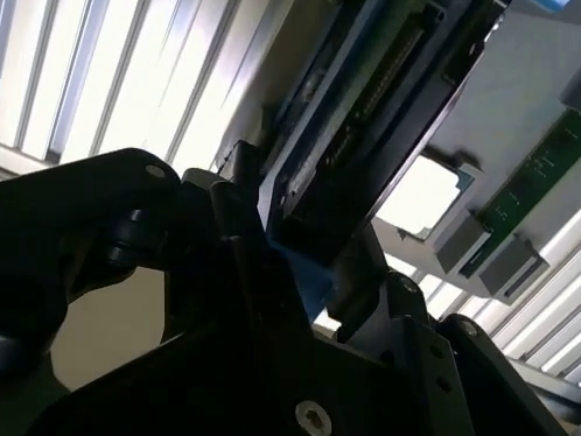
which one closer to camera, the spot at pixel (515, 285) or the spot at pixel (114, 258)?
the spot at pixel (114, 258)
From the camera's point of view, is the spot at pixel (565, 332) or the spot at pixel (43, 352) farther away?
the spot at pixel (565, 332)
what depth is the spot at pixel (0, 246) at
71 mm
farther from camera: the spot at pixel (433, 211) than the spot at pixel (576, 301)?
nope
